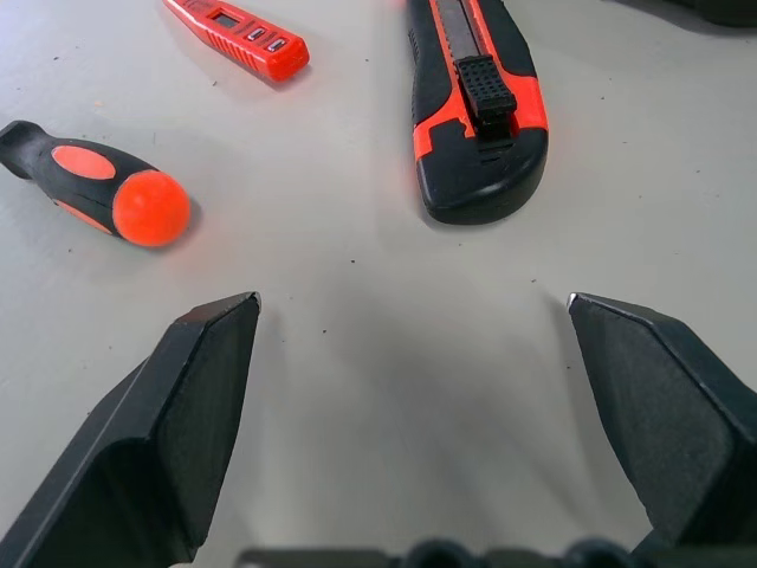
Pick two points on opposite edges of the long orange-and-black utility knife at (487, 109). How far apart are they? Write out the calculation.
Physical size ≈ 3.6 cm
Endpoints: (412, 113), (544, 107)
Size in pixels = √((544 − 412)² + (113 − 107)²) = 132 px
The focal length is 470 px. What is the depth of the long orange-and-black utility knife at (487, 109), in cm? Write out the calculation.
Depth = focal length × physical size / size in pixels = 470 × 3.6 / 132 = 12.8 cm
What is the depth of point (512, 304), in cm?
11.3
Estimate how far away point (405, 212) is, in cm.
13.1
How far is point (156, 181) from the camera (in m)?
0.122
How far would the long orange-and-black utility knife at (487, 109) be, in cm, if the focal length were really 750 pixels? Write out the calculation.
Depth = focal length × physical size / size in pixels = 750 × 3.6 / 132 = 20.5 cm
